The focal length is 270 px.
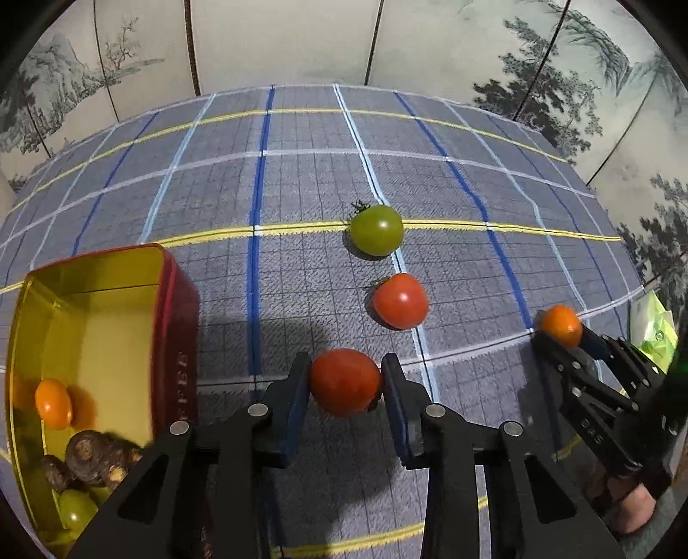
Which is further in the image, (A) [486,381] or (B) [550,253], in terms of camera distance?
(B) [550,253]

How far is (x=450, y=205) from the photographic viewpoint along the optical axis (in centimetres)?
22.8

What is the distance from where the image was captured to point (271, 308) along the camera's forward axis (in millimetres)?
162

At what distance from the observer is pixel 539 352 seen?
0.166 m

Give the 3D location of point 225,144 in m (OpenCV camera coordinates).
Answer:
(-0.133, -0.163, 0.239)

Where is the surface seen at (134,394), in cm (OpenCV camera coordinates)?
(-13.6, 6.7, 12.1)

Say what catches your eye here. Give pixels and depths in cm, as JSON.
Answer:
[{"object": "round red tomato", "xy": [345, 382], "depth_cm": 9.8}, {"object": "green tomato", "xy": [378, 229], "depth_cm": 16.5}]

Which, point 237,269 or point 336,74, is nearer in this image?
point 237,269

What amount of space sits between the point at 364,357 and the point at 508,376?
0.416 feet

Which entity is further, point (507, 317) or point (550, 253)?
point (550, 253)

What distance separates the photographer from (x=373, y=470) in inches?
4.88

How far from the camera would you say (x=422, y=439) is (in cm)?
6.6

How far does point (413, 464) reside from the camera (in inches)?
2.42

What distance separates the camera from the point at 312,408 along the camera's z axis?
13.7 cm

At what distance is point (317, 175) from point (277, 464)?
224 mm

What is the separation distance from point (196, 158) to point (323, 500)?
0.318 metres

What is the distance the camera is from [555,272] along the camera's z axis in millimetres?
213

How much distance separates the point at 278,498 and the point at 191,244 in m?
0.184
